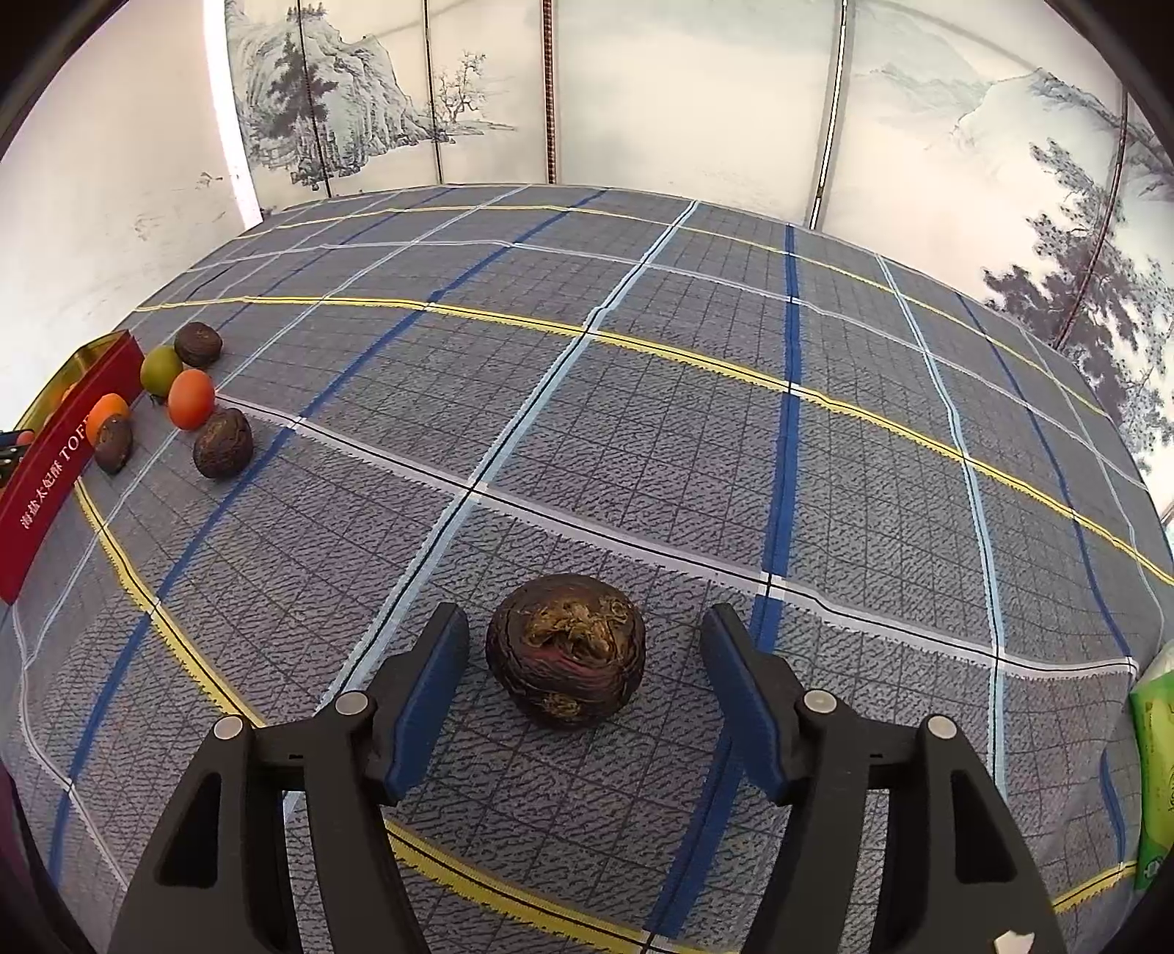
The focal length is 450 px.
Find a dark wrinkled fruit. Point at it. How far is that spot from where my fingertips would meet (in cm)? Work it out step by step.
Where the fingertips would meet: pixel (588, 625), depth ≈ 12.9 cm
Dark wrinkled fruit: pixel (564, 641), depth ≈ 9.7 cm
Forward = object depth − fingertip depth = 9.7 − 12.9 = -3.2 cm
Right of the fingertips ≈ -0.5 cm
Down from the fingertips ≈ -0.5 cm
Straight-line distance = √(forward² + right² + down²) = √((-3.2)² + (-0.5)² + (-0.5)²) = 3.3 cm
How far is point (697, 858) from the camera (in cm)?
8.4
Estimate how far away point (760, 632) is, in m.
0.12
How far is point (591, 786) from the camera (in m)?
0.10
